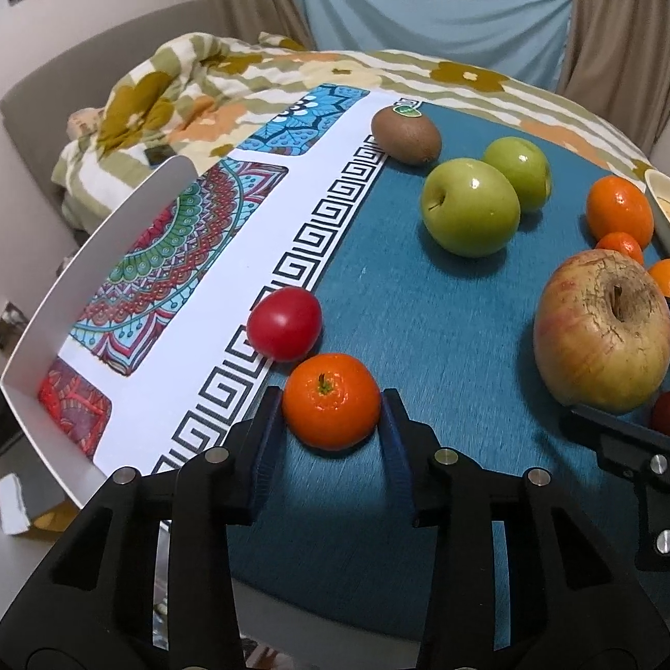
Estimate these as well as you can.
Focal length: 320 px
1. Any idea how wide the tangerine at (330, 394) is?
Roughly 35 millimeters
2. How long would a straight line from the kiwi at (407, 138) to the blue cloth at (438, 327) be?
Roughly 137 millimeters
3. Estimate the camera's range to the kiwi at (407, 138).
Roughly 193 millimeters
